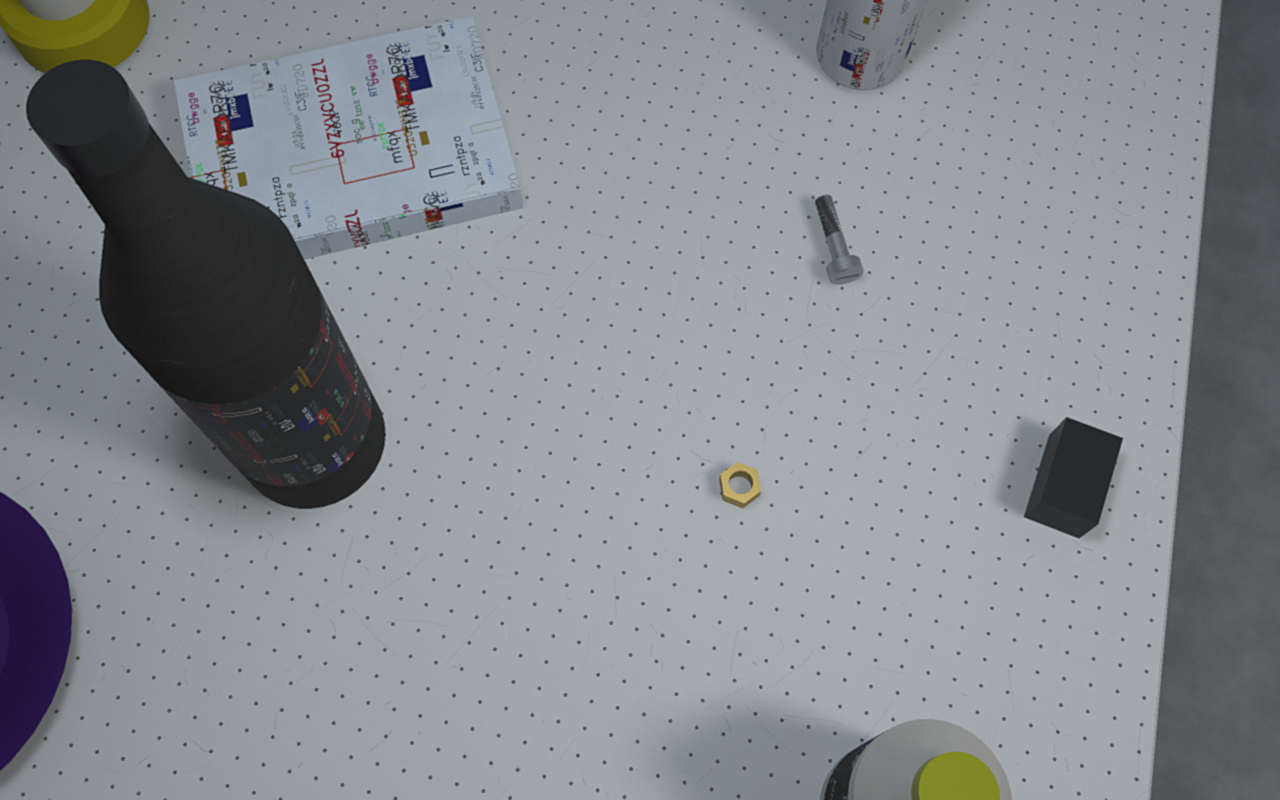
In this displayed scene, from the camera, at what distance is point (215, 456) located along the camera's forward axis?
0.646 meters

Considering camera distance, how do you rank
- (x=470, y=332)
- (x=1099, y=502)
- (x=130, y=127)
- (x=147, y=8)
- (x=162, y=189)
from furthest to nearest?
(x=147, y=8)
(x=470, y=332)
(x=1099, y=502)
(x=162, y=189)
(x=130, y=127)

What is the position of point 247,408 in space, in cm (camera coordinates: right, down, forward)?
(-15.8, 0.3, 50.5)

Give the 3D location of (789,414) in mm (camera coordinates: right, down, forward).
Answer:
(79, 8, 659)

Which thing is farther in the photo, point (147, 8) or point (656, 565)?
point (147, 8)

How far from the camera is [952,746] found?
491 mm

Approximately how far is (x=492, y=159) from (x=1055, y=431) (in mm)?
332

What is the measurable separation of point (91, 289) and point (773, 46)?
410mm

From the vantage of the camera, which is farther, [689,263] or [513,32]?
[513,32]

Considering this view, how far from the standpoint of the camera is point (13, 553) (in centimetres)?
61.4

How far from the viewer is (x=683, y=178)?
70.9 centimetres

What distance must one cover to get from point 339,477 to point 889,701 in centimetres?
28.9

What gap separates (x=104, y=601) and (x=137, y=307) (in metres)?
0.235

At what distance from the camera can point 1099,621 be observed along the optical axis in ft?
2.040

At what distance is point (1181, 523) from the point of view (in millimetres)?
1500

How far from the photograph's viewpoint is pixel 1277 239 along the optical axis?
1.641 metres

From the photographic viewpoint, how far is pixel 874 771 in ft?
1.628
